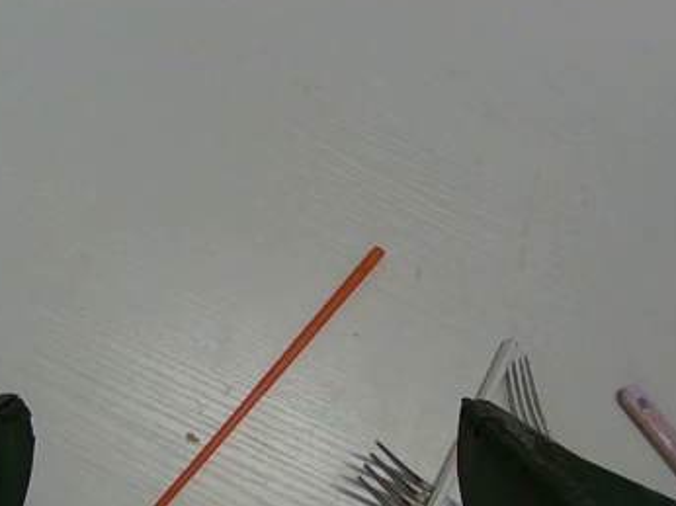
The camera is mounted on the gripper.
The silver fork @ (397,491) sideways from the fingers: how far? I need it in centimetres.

From here, 6.9 centimetres right.

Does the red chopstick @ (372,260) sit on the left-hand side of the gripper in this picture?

no

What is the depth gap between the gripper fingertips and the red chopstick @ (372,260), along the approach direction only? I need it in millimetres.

210 millimetres forward.

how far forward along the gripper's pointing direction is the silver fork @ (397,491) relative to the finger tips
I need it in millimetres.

It's 98 millimetres.

